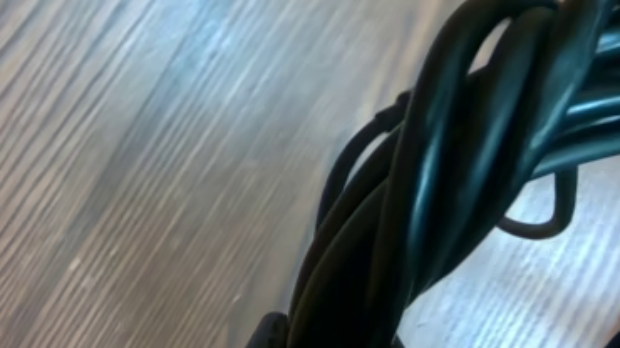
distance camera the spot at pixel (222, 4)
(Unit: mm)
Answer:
268 millimetres.
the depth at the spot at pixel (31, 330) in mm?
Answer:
Maybe 273 millimetres.
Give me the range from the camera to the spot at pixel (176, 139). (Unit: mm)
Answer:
Maybe 272 millimetres.
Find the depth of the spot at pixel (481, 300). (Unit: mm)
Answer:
298 millimetres from the camera.
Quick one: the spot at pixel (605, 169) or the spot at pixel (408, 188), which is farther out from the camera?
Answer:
It's the spot at pixel (605, 169).
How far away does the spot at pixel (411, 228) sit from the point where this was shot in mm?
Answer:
The spot at pixel (411, 228) sits about 77 millimetres away.
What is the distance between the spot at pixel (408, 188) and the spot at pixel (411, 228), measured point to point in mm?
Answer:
Around 6 millimetres, point to point.
